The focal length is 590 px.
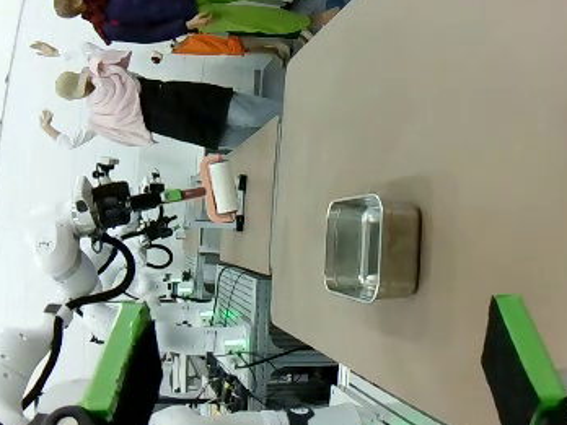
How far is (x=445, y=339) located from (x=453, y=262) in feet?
0.269

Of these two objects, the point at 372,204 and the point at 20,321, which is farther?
the point at 20,321

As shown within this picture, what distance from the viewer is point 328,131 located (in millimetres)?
1011

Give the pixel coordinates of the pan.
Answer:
(370, 249)

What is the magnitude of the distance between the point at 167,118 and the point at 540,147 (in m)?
3.120

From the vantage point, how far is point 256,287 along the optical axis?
2.244 m

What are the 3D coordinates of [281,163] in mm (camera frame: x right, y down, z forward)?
(-6, -107, 1304)

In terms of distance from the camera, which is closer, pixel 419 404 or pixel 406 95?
pixel 419 404

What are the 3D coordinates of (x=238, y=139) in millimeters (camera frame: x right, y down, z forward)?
(-272, -438, 3540)

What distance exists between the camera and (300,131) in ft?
3.850

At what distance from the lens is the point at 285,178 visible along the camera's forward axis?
1.255 meters

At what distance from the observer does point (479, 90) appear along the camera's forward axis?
568 millimetres

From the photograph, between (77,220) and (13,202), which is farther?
(13,202)

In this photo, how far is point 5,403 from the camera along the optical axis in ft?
3.301

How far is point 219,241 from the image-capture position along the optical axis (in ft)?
11.307

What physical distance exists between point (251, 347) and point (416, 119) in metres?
1.629

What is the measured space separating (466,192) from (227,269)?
2383mm

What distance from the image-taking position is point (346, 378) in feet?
4.031
